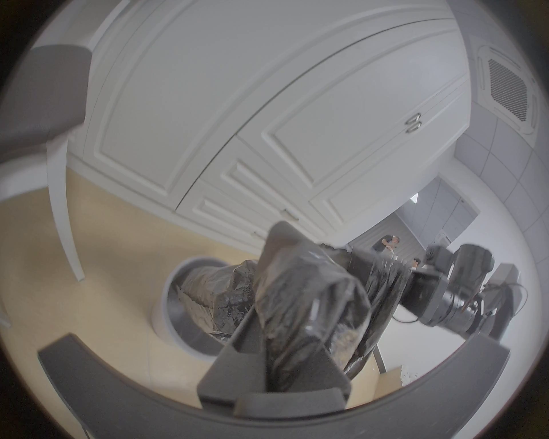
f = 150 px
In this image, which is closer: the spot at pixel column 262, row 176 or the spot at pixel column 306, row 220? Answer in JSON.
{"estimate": "spot at pixel column 262, row 176"}
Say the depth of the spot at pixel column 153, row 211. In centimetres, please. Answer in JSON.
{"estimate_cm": 48.2}
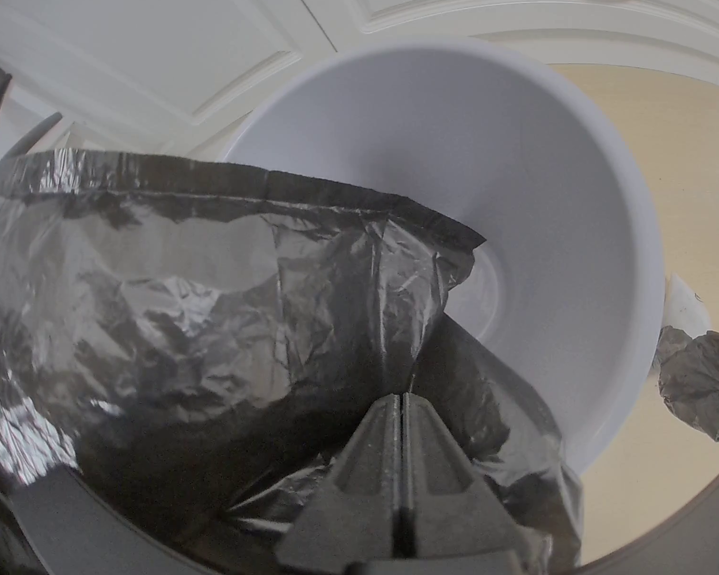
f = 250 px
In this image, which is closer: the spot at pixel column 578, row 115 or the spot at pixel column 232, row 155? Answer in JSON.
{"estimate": "spot at pixel column 578, row 115"}
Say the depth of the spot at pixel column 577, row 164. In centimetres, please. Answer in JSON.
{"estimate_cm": 6.6}
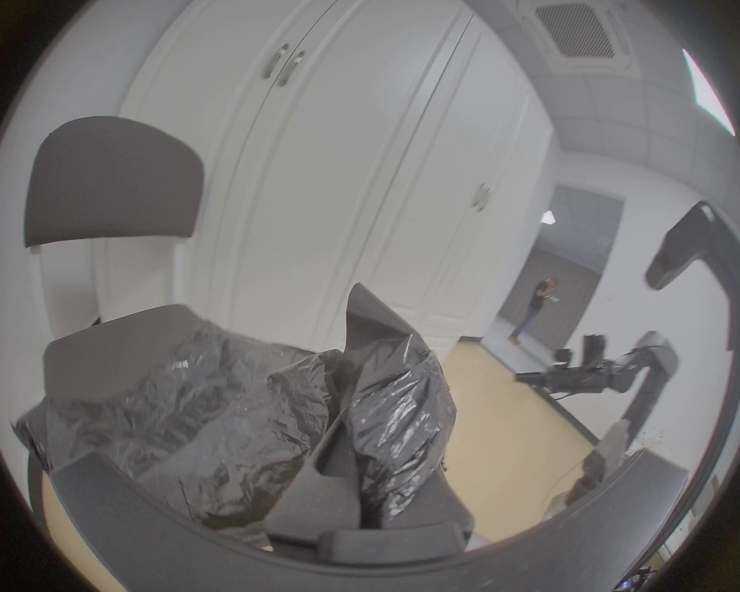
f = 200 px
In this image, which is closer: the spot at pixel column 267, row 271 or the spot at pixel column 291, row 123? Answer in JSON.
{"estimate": "spot at pixel column 291, row 123"}
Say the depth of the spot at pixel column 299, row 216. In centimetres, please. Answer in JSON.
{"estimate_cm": 48.6}
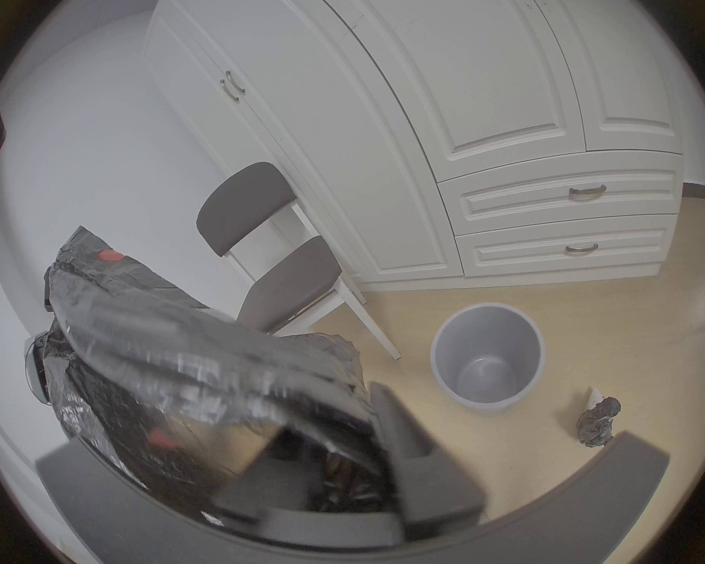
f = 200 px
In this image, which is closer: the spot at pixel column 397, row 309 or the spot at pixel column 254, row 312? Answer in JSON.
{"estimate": "spot at pixel column 254, row 312"}
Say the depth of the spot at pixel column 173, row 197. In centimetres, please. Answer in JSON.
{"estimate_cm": 64.9}
